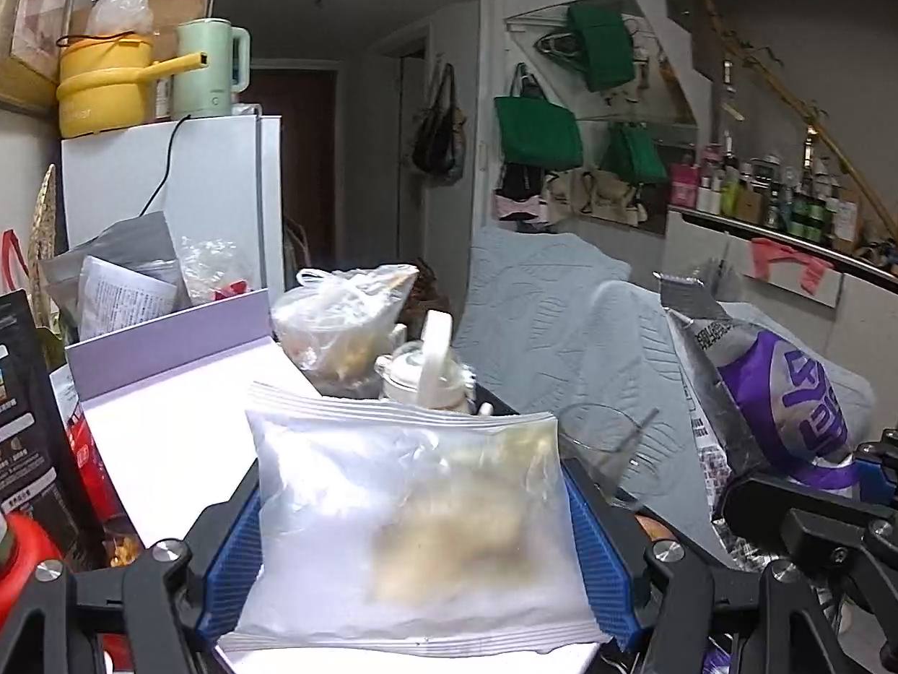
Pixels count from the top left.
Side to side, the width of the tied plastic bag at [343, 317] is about 14.0 cm.
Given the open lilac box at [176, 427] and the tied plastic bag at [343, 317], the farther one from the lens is the tied plastic bag.
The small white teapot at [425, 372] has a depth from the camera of 38.1 cm.
